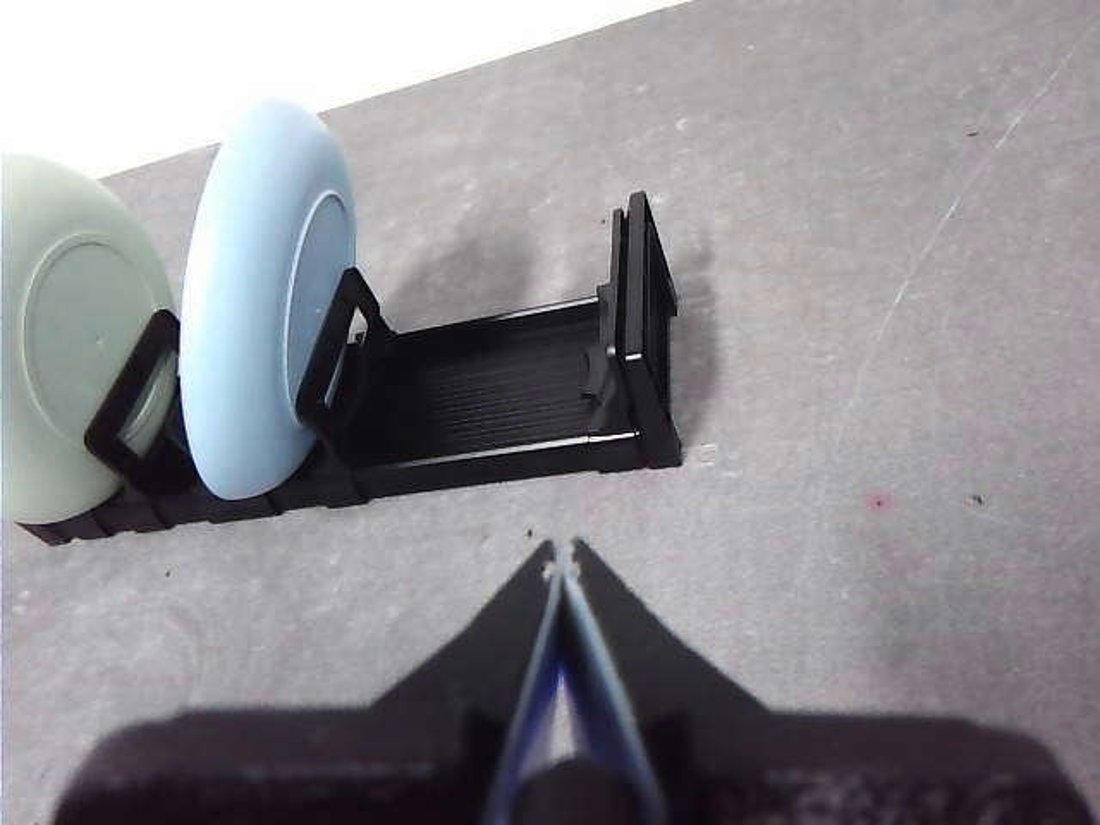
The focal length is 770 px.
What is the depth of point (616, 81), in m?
0.645
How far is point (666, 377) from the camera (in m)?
0.405
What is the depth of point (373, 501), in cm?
42.8
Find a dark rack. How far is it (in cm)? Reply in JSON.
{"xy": [556, 387], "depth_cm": 43.2}
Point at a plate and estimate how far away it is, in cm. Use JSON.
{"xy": [272, 239], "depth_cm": 32.0}
